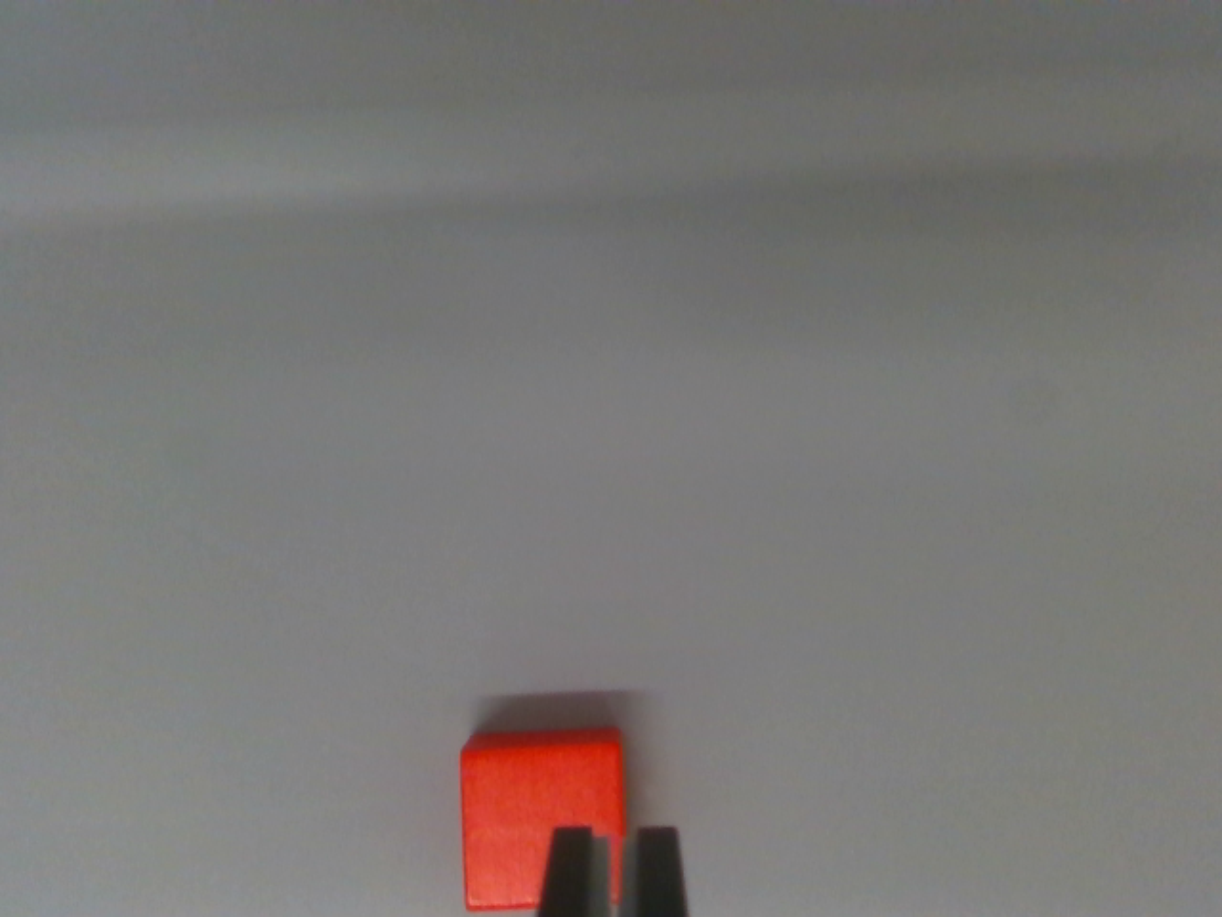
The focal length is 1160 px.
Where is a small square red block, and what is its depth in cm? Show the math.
Pixel: (531, 784)
Edges: (462, 823), (624, 816)
Size in pixels = √((624 - 462)² + (823 - 816)²) = 162 px
Actual size ≈ 4.4 cm
Distance = focal length × actual size / size in pixels = 1160 × 4.4 / 162 = 31.5 cm
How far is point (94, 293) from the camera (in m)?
0.334
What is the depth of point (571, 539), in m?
0.335
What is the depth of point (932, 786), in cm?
33.5
